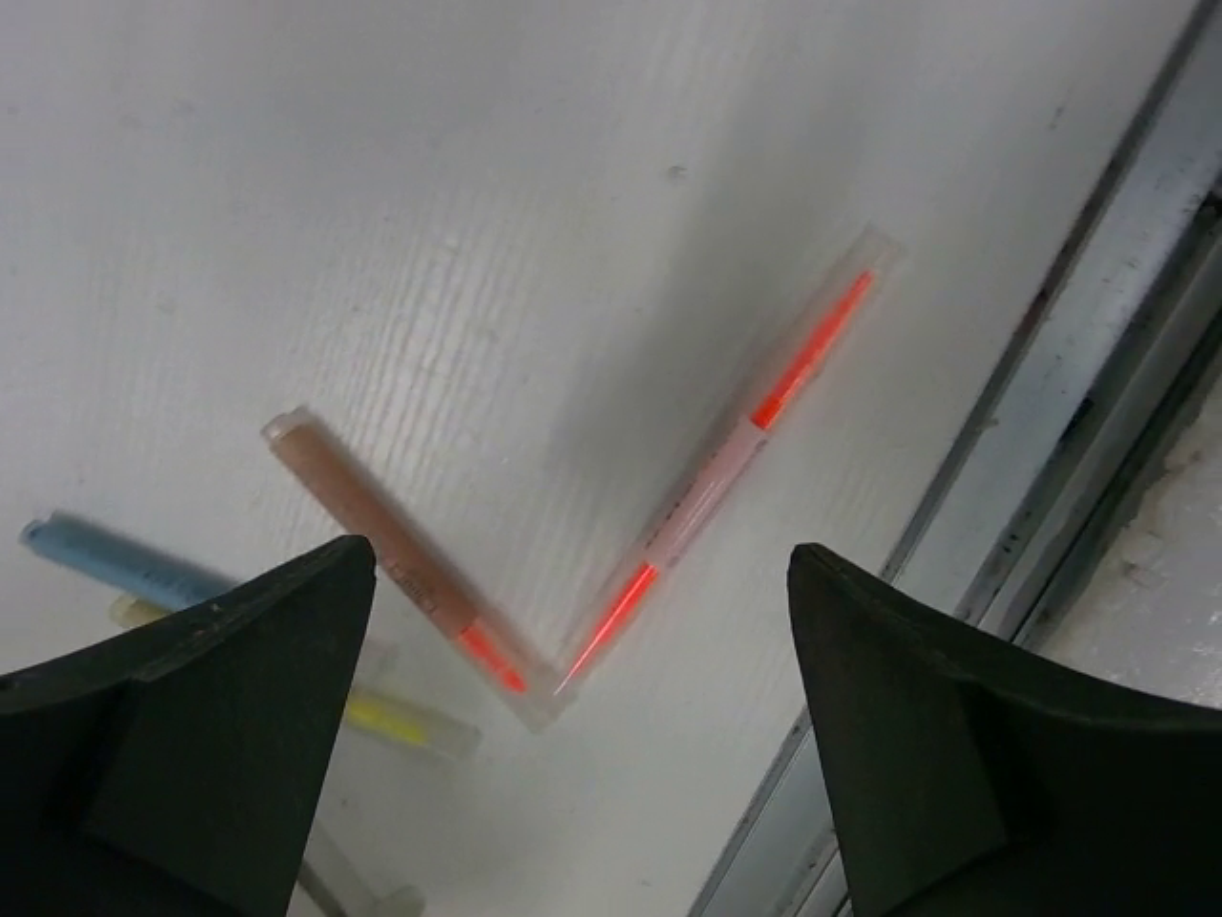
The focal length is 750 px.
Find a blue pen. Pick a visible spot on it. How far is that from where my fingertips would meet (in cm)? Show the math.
Where the fingertips would meet: pixel (576, 555), depth: about 14.9 cm
Blue pen: pixel (73, 543), depth: about 23.1 cm
Forward = object depth - fingertip depth = 23.1 - 14.9 = 8.2 cm
Right of the fingertips: about -16.1 cm
Down from the fingertips: about 0.6 cm
Straight-line distance = sqrt(forward^2 + right^2 + down^2) = sqrt(8.2^2 + (-16.1)^2 + 0.6^2) = 18.1 cm
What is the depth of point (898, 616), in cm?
10.2
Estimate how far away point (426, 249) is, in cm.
19.5
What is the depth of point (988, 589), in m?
0.206
